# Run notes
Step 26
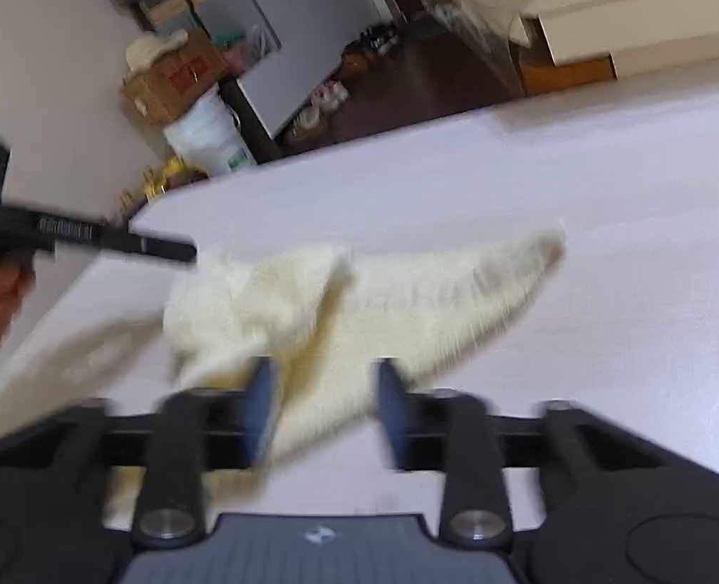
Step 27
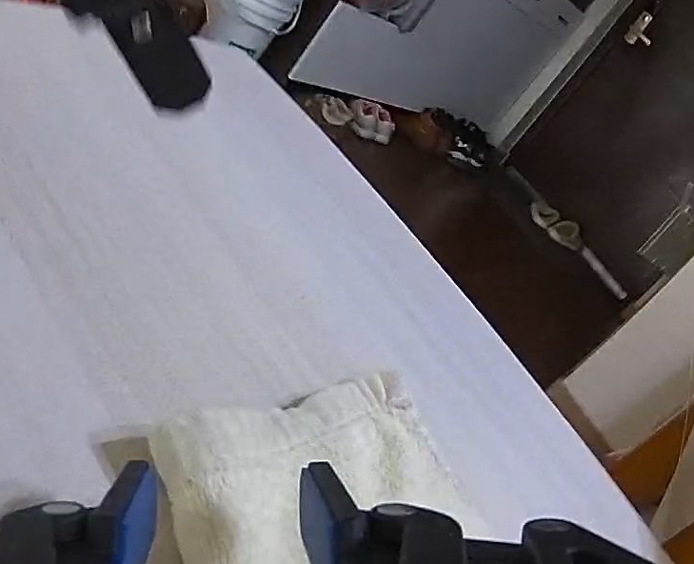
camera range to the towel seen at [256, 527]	0.7 ft
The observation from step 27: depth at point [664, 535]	1.6 ft
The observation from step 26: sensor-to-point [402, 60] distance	8.9 ft
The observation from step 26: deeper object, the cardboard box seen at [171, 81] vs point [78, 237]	the cardboard box seen at [171, 81]
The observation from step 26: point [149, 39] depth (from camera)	6.4 ft
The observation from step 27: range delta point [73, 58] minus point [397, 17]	-6.4 ft
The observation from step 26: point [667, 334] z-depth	0.7 ft
